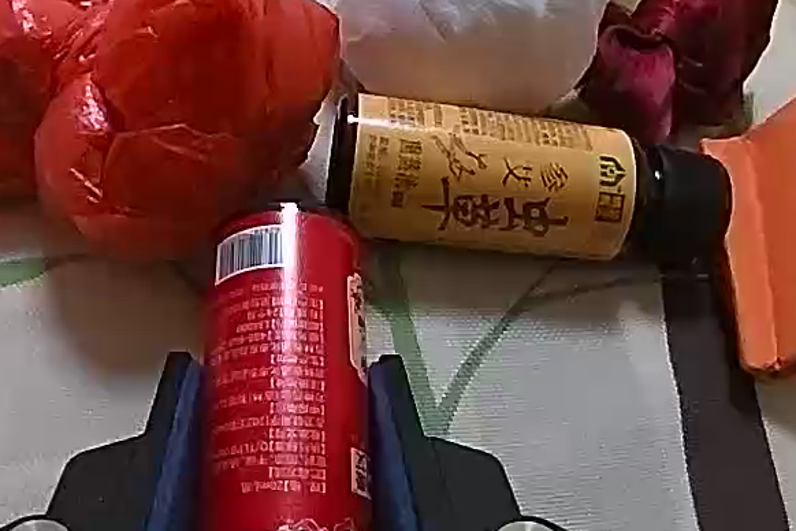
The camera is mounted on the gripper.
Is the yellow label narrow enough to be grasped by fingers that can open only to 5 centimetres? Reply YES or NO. YES.
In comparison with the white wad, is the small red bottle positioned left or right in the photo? left
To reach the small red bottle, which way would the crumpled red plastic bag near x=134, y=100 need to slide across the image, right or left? right
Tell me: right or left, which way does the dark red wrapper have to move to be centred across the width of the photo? left
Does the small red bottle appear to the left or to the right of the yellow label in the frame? left
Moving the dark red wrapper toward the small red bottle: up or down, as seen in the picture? down
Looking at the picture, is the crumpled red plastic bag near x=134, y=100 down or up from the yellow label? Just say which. up
